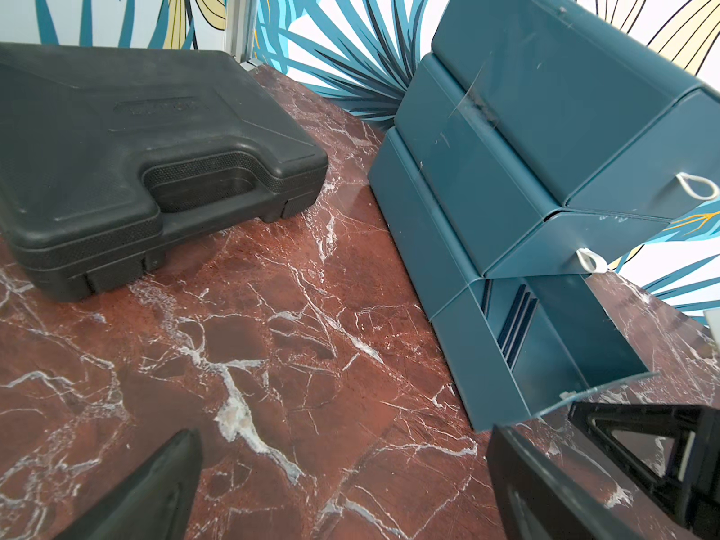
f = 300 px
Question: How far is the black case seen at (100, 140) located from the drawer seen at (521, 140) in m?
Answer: 0.287 metres.

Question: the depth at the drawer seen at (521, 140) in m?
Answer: 0.218 metres.

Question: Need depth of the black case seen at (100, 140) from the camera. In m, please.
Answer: 0.192 metres.

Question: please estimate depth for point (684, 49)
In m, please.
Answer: 0.393 metres.

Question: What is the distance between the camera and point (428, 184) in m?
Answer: 0.306 metres.

